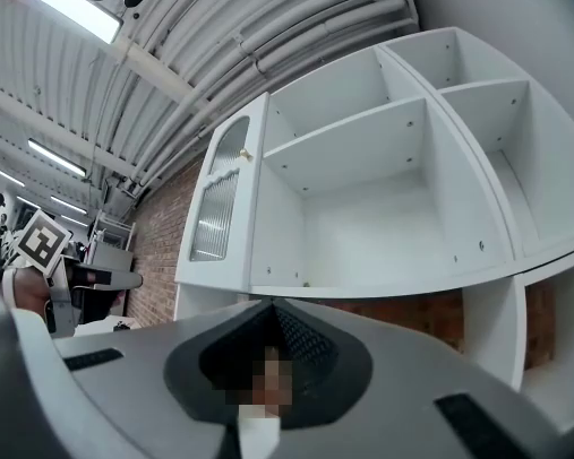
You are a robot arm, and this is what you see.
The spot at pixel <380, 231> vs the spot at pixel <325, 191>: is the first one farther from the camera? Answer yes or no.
No.
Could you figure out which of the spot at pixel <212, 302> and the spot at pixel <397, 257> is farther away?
The spot at pixel <212, 302>.
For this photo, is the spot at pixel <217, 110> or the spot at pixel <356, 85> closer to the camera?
The spot at pixel <356, 85>.
